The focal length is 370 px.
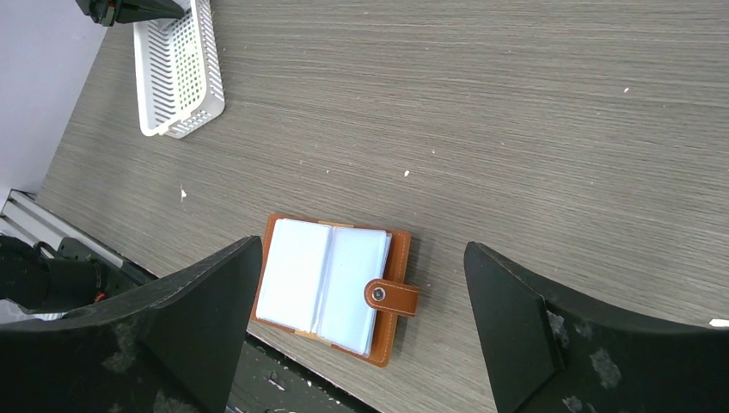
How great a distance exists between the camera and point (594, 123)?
272 mm

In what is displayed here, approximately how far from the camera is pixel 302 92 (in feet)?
1.29

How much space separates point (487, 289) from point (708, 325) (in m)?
0.20

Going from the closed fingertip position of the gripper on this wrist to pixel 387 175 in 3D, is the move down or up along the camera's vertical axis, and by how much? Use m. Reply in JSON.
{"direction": "up", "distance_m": 0.046}

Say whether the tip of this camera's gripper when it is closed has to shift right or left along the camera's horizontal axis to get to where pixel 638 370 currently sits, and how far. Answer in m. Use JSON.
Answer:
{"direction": "right", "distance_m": 0.044}

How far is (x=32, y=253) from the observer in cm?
38.1

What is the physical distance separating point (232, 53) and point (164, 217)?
0.706 feet

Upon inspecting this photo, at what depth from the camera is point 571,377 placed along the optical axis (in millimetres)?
72

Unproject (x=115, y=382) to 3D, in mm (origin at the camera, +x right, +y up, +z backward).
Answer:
(-45, -31, -65)

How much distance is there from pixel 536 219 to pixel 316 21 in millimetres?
312

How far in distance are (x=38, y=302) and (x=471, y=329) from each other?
1.419ft

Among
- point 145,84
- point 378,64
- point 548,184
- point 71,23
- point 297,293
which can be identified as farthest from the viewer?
point 71,23

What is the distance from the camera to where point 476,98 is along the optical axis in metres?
0.31

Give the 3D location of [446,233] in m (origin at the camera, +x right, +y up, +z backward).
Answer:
(0.064, -0.020, -0.299)

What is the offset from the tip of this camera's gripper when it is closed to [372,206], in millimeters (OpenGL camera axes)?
(8, 19, -182)

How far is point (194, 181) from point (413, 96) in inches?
10.66

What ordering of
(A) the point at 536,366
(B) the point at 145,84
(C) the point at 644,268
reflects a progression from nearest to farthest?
1. (A) the point at 536,366
2. (C) the point at 644,268
3. (B) the point at 145,84

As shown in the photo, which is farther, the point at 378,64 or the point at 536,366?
the point at 378,64

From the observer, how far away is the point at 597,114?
27.2 cm

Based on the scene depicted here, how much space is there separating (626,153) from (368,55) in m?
0.24

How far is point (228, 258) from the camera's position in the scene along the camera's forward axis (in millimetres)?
119

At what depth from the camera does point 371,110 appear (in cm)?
35.4

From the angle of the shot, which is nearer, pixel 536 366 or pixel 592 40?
pixel 536 366

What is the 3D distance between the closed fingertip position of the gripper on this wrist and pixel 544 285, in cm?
7.3

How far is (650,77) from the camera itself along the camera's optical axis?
26.3 centimetres

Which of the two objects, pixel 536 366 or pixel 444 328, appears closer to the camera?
pixel 536 366

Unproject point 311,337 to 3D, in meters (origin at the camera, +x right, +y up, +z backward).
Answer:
(-0.048, -0.113, -0.323)
